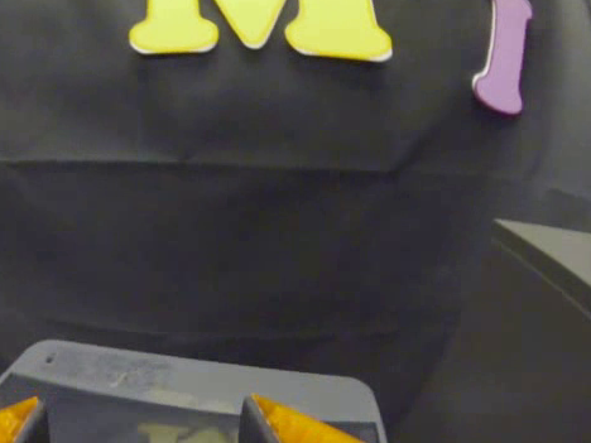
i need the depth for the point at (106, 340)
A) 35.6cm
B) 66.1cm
B) 66.1cm
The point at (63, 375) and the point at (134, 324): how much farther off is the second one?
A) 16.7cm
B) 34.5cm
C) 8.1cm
B) 34.5cm
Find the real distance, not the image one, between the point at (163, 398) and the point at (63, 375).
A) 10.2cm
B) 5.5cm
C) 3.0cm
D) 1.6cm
A) 10.2cm
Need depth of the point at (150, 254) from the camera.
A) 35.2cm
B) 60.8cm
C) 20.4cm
B) 60.8cm
